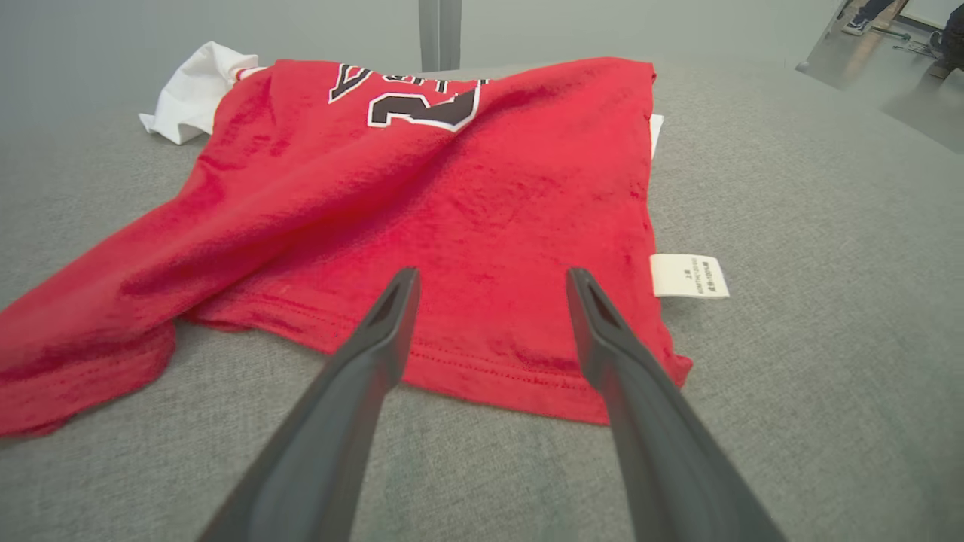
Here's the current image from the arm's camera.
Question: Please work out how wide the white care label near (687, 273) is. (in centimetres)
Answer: 3.2 cm

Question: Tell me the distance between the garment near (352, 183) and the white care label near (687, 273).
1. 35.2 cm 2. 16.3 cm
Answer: 2.

